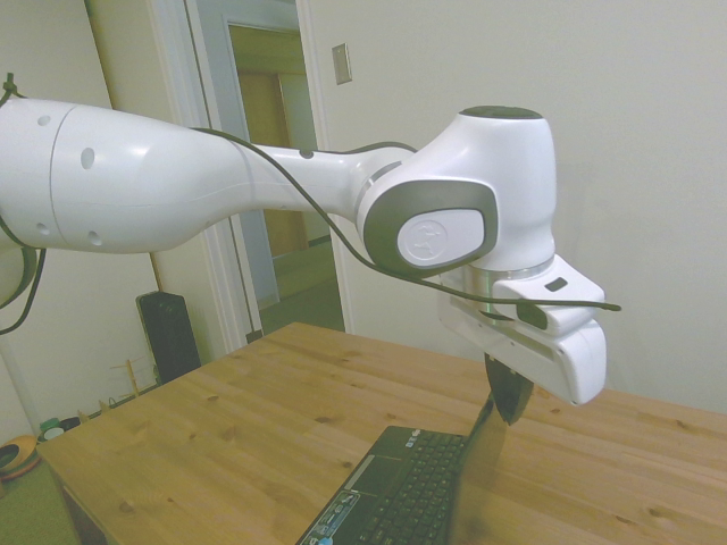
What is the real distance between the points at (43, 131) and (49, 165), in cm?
2.3
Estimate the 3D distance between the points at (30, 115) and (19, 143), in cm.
2.4
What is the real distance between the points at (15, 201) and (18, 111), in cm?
6.1
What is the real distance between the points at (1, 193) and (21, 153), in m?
0.029
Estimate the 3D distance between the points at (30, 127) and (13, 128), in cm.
1.0
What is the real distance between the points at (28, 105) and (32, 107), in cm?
0.5
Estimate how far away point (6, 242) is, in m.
0.317
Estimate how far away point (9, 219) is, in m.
0.298
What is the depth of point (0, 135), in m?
0.284
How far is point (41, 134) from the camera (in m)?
0.289
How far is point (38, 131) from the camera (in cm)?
28.9
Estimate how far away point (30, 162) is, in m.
0.285
